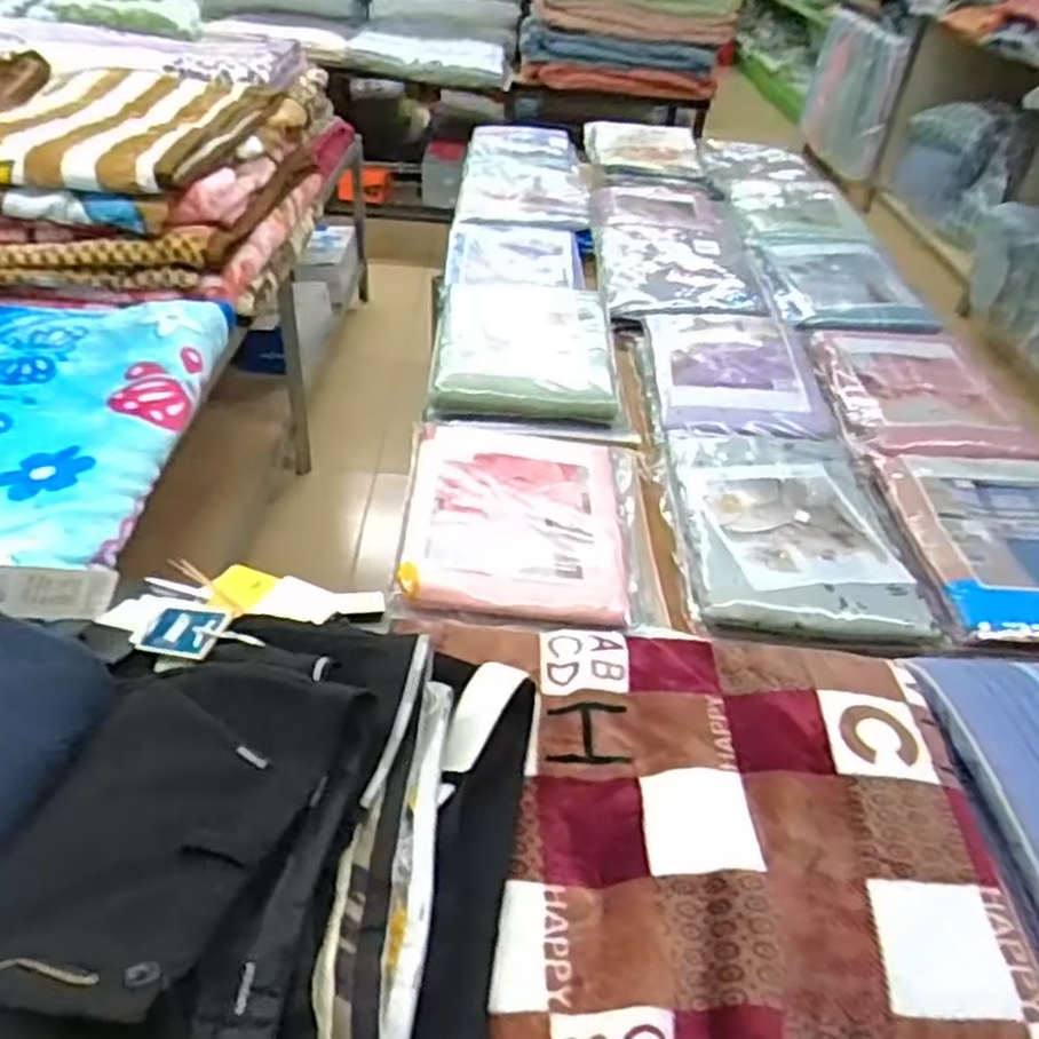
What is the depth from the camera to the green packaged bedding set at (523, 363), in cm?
139.1
